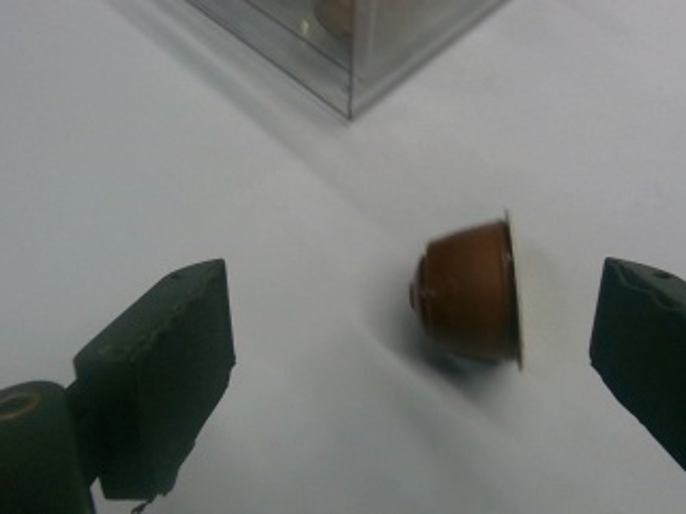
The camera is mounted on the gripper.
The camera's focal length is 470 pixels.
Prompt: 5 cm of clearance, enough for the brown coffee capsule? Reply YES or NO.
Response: YES.

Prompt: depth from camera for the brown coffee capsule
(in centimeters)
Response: 14.3

